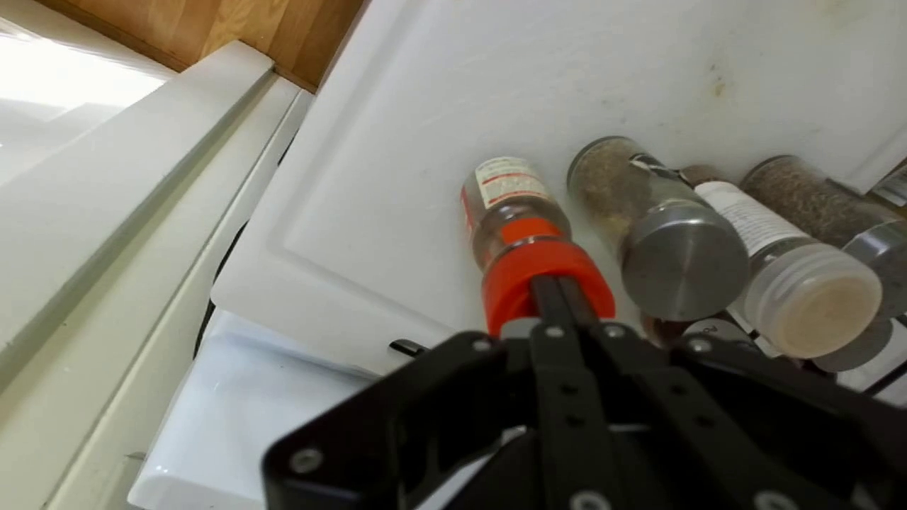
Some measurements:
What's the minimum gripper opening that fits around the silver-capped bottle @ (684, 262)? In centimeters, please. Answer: around 3.9 cm
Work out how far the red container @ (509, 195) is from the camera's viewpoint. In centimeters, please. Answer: around 21.4 cm
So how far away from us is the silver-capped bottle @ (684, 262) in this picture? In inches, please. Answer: around 7.3 in
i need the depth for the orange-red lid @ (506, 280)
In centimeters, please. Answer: around 16.9 cm
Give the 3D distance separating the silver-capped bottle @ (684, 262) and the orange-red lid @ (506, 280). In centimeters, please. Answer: around 6.8 cm
